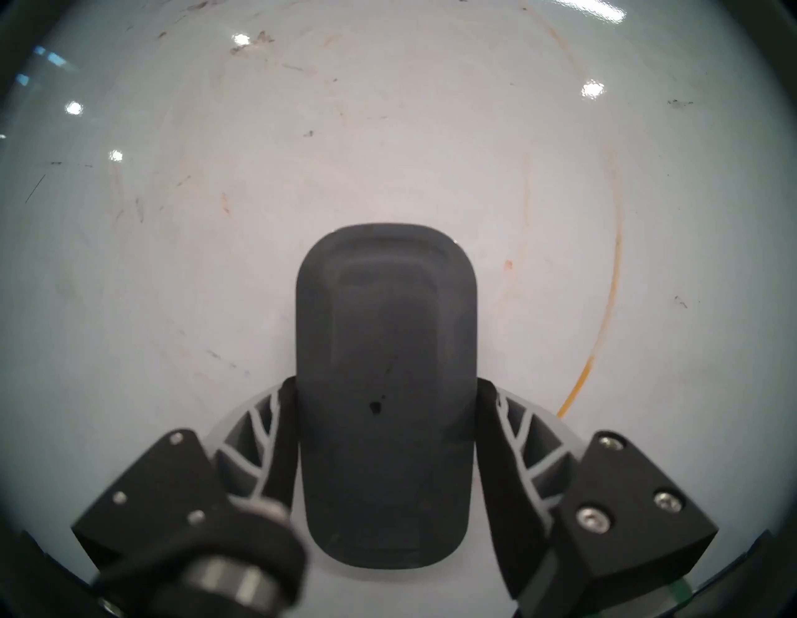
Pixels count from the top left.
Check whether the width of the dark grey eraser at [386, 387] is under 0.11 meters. Yes
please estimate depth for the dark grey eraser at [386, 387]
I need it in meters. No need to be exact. 0.09 meters
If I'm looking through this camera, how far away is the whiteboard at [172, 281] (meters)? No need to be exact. 0.12 meters
